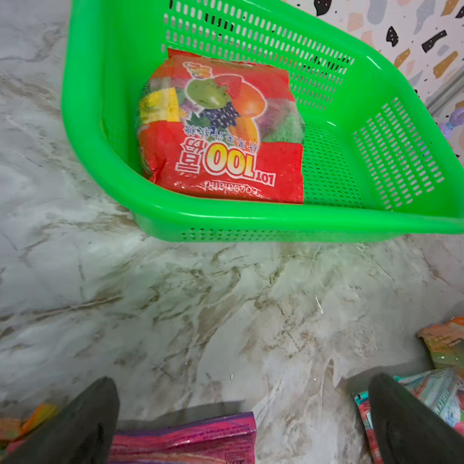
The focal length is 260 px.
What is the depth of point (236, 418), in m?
0.17
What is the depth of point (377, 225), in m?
0.19
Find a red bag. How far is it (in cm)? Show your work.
Position in the image: (222, 124)
Edge pixels: (140, 120), (303, 131)
Apparent size = √((303 - 140)² + (131 - 120)²) = 163 px
True size ≈ 14.1 cm
Depth = focal length × true size / apparent size = 260 × 14.1 / 163 = 22.5 cm
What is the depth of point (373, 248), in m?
0.32
